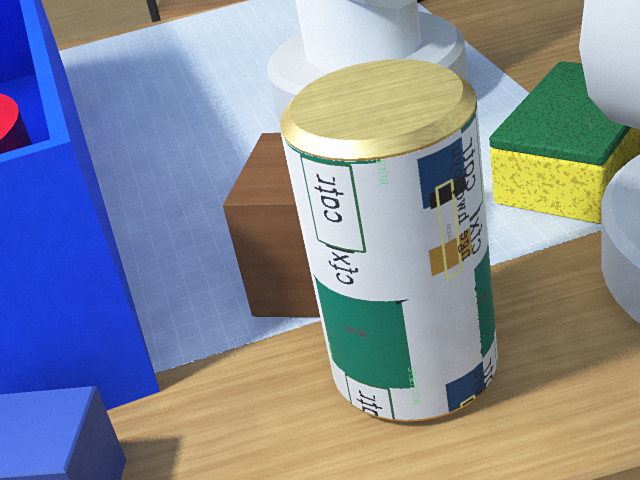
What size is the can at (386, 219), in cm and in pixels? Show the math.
Actual size ≈ 13.2 cm
Edge pixels: (374, 61), (403, 420)
Size in the image = sqrt((403 - 374)^2 + (420 - 61)^2) = 360 px
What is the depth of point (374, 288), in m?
0.32
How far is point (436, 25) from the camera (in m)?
0.58
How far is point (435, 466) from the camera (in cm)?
33.9
